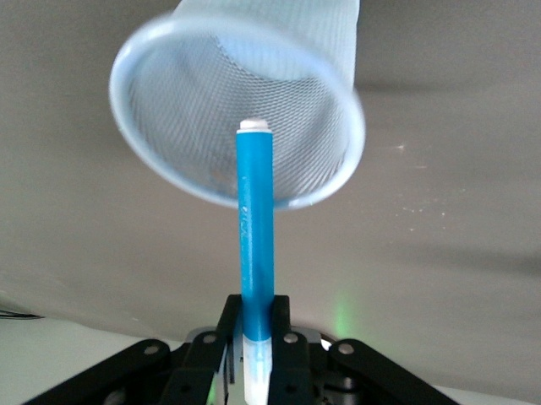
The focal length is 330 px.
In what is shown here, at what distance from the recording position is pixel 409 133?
0.22 meters

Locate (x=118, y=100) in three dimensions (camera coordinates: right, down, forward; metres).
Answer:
(-0.052, -0.035, 0.110)

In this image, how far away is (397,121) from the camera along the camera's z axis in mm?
214

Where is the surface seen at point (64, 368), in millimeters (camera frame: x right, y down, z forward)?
(-553, 438, 860)

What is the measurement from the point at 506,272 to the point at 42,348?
3.551ft

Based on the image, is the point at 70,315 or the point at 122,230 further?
the point at 70,315

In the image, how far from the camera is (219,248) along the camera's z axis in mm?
397

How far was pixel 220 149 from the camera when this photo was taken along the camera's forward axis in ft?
0.53

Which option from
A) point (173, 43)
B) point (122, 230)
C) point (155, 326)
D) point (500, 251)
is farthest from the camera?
point (155, 326)

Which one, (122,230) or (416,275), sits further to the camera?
(122,230)

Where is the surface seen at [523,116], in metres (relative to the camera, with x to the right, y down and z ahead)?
(0.151, -0.053, 0.196)

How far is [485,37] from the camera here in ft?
0.55

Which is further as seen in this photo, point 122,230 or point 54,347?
point 54,347

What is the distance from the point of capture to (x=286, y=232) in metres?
0.34

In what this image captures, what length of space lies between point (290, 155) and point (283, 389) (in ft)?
0.35

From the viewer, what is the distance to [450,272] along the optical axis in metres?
0.35

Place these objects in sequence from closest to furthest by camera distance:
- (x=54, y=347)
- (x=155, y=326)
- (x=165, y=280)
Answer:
(x=165, y=280), (x=155, y=326), (x=54, y=347)

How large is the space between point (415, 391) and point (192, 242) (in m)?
0.34

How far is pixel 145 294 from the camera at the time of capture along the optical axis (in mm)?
580

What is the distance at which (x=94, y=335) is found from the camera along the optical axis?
89.9 centimetres

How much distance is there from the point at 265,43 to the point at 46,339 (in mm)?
1108

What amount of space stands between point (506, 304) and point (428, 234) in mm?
172

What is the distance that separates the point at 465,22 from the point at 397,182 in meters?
0.12
